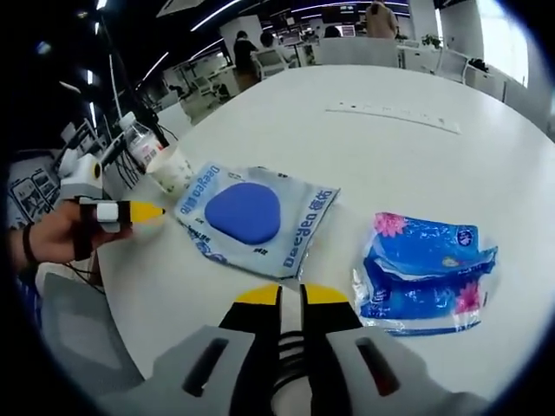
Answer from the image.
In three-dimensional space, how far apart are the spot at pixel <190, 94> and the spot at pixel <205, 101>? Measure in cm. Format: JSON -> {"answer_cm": 58.2}
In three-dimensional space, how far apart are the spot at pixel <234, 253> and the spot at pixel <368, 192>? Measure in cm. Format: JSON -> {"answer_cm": 15.9}
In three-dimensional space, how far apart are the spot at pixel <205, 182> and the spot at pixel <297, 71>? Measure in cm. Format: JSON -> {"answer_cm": 80.3}
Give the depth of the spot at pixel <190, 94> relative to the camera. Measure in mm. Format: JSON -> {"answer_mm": 3720}
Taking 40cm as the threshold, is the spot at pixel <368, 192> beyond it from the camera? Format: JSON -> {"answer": false}
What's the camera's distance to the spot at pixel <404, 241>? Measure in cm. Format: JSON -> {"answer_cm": 13.9}
